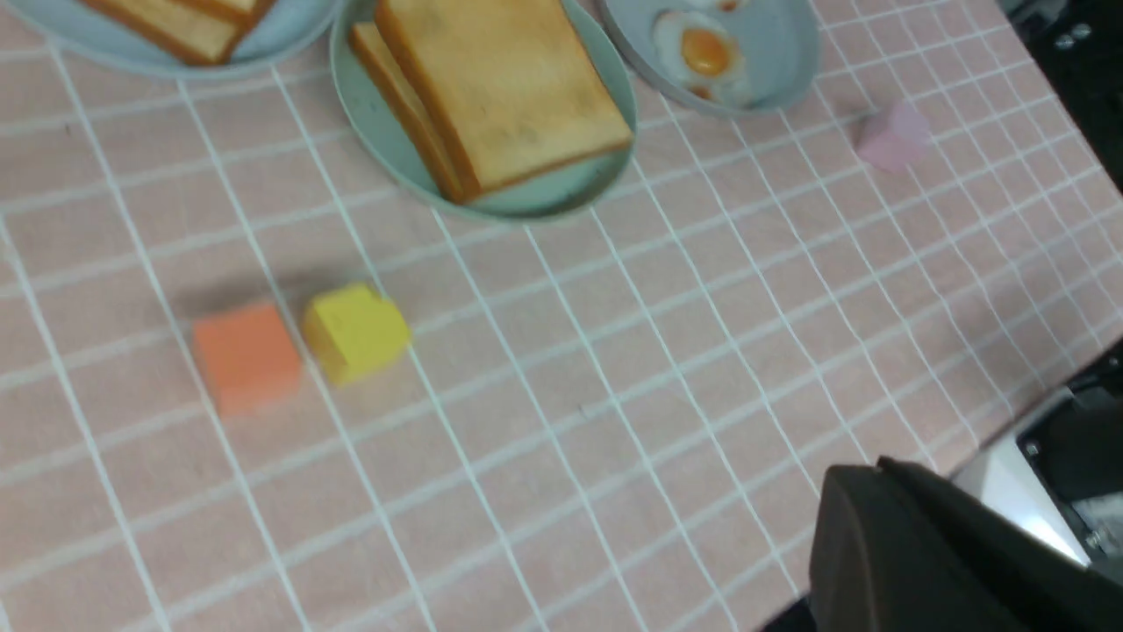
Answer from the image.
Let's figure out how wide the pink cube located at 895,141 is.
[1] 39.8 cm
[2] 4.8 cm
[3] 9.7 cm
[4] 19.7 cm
[2]
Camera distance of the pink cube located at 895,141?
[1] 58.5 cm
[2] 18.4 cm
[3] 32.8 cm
[1]
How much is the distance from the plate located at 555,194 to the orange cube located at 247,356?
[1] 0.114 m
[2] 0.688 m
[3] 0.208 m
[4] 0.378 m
[3]
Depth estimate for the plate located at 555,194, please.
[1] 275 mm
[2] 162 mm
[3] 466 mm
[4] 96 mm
[3]
